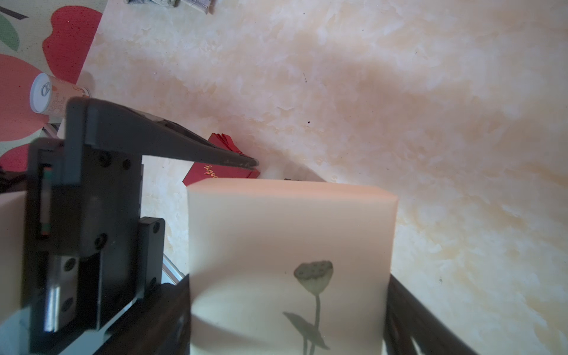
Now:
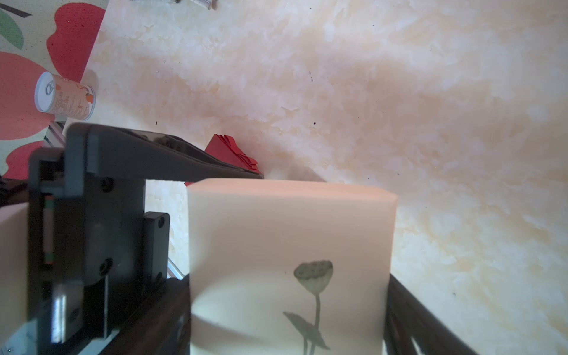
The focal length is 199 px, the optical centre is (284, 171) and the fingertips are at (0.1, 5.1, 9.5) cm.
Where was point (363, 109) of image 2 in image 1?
[354, 108]
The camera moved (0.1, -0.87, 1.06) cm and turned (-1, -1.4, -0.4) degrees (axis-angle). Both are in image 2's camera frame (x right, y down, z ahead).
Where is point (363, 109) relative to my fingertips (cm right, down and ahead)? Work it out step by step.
Match in image 1: (354, 108)
Lens distortion: small
With the camera's turn undone = (354, 108) rotated by (1, 1.4, 0.4) degrees = (360, 104)
Disparity in y = 104 − 109 = -5 px, too small to triangulate
Depth ≈ 24.1 cm
Right of the camera ≈ 9.5 cm
Down from the camera ≈ -7.1 cm
Offset = (right, down, depth) − fingertips = (9.5, -7.1, 24.1) − (0.1, 5.1, 9.5) = (9.4, -12.2, 14.6) cm
Is that point where the fingertips would close? no
